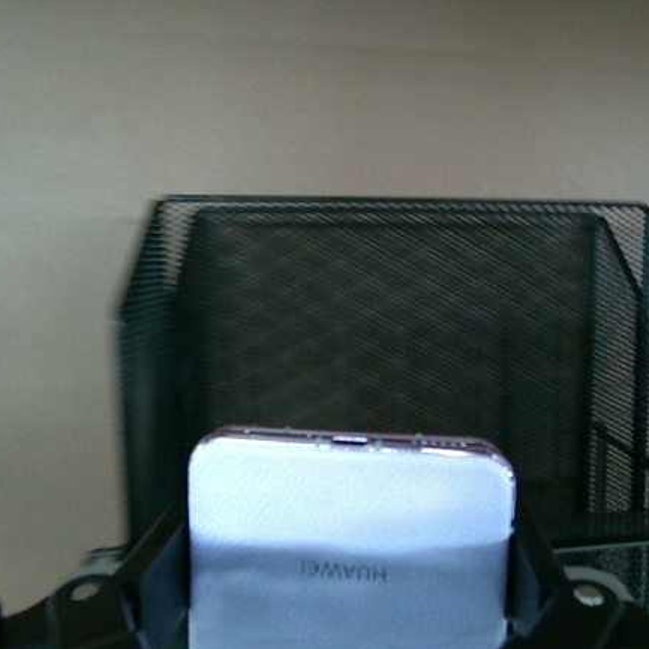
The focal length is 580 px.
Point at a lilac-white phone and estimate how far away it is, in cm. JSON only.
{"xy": [349, 547], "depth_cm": 12.9}
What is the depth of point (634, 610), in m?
0.11
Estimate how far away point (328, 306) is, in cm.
34.4
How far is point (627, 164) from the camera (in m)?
0.36
